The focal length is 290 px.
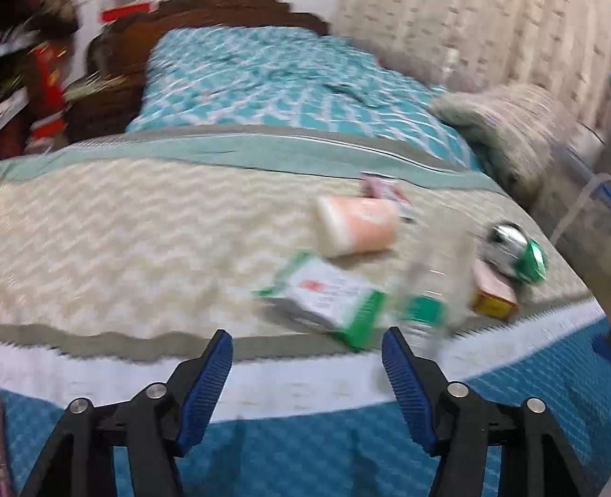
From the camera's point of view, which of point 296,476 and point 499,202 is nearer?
point 296,476

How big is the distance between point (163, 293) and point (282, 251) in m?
0.120

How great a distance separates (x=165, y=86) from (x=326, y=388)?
96.5 cm

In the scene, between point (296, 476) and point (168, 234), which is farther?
point (168, 234)

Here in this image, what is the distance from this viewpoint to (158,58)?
1161 mm

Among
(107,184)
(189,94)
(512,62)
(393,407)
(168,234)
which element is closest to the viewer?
(393,407)

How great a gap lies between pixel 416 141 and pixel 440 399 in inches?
26.72

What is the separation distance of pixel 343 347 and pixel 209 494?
0.473 ft

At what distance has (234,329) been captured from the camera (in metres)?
0.203

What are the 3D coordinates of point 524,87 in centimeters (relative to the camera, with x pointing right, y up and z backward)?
(81.6, 62.3, -71.2)

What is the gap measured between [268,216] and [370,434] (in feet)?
0.789

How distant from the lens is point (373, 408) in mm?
173

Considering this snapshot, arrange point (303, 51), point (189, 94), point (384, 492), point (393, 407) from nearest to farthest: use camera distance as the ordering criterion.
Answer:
1. point (384, 492)
2. point (393, 407)
3. point (189, 94)
4. point (303, 51)

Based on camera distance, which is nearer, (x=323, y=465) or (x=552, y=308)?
(x=323, y=465)

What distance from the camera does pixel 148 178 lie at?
0.326 metres

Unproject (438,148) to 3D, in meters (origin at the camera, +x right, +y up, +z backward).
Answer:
(0.339, 0.262, -0.649)

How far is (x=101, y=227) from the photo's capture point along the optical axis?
0.827 feet

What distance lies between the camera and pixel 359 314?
221 millimetres

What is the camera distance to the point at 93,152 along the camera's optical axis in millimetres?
355

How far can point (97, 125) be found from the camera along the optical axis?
1.200 meters

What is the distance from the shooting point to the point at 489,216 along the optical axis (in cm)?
43.6

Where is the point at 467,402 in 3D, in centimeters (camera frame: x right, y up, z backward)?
(4.6, -4.2, -6.2)

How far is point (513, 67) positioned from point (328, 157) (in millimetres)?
1299
